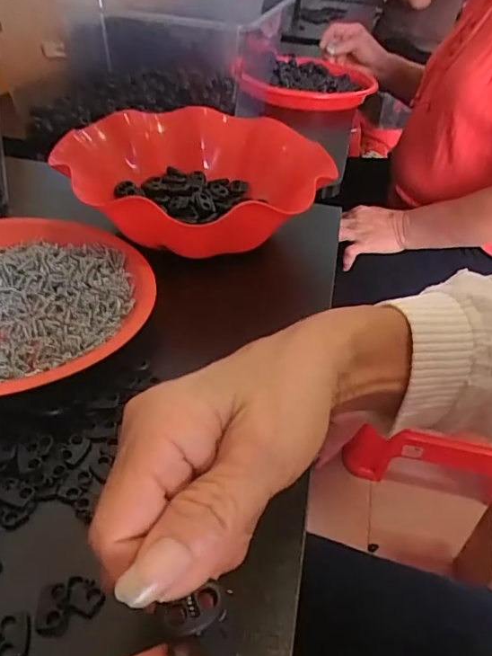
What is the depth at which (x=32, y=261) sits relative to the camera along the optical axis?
1.266 ft

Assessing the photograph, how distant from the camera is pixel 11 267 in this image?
380mm

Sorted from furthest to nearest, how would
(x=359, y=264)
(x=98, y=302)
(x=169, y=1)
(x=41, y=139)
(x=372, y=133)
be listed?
(x=372, y=133), (x=169, y=1), (x=359, y=264), (x=41, y=139), (x=98, y=302)

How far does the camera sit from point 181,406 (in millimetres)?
173

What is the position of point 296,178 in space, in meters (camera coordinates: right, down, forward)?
(0.044, -0.129, 0.446)

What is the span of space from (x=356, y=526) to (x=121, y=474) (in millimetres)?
1015

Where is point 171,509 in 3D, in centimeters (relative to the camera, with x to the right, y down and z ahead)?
(-2.3, 5.7, 16.4)

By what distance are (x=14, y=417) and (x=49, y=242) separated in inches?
6.67

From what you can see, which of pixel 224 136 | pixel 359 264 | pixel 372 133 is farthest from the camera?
pixel 372 133

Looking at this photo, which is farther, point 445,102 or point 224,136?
point 445,102

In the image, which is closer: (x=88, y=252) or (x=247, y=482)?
(x=247, y=482)

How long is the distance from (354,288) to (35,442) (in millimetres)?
604

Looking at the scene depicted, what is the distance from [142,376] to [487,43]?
0.727 meters

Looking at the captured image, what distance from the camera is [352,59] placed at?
1021 millimetres

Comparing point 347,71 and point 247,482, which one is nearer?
point 247,482

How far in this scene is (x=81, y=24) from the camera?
0.832m

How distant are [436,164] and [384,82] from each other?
0.406 meters

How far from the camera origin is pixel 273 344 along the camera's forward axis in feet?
0.687

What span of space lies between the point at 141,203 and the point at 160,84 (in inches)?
15.14

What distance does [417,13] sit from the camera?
2307 millimetres

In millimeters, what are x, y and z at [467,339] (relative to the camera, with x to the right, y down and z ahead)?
(113, 6, 263)

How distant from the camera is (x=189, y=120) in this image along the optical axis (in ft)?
1.749

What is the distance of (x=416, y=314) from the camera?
0.269 m
